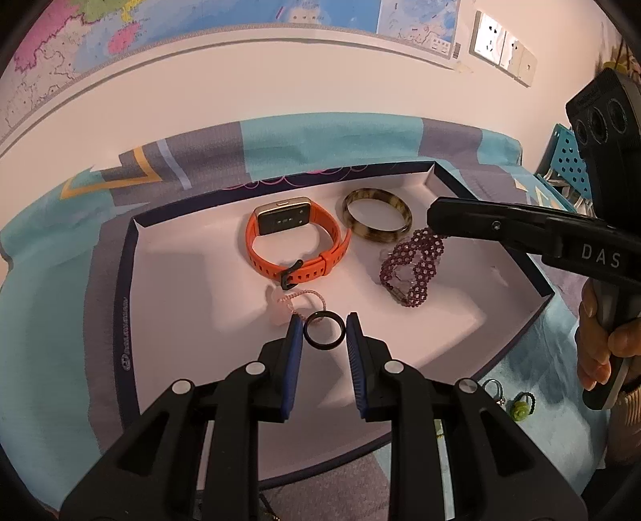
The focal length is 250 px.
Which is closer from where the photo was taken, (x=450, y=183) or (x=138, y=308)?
(x=138, y=308)

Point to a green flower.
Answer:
(520,406)

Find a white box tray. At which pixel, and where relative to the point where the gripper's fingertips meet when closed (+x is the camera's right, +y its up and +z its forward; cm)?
(168, 304), offset (-10.2, 0.5, 0.7)

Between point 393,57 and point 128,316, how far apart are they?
371 millimetres

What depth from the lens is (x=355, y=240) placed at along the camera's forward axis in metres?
0.188

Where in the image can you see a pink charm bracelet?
(296,300)

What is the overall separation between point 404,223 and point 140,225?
22.1 centimetres

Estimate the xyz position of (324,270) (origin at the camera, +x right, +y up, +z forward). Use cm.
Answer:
(0.1, -0.8, 15.9)

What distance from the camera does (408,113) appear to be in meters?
0.297

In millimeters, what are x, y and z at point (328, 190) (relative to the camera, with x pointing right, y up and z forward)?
(5, 58, 208)

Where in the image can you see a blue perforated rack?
[569,168]

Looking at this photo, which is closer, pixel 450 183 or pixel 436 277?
pixel 436 277

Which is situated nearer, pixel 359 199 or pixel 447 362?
pixel 447 362

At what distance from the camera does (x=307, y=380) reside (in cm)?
12.1

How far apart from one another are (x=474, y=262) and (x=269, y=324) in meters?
0.176

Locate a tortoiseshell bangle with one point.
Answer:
(376,220)

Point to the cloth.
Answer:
(48, 320)

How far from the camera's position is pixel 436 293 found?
16.4cm

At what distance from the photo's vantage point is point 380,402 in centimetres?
6.6

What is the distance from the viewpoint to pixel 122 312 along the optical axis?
10.6 cm

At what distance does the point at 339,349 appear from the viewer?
0.134 meters

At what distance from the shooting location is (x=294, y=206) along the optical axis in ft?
0.569

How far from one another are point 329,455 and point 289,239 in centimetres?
14.5
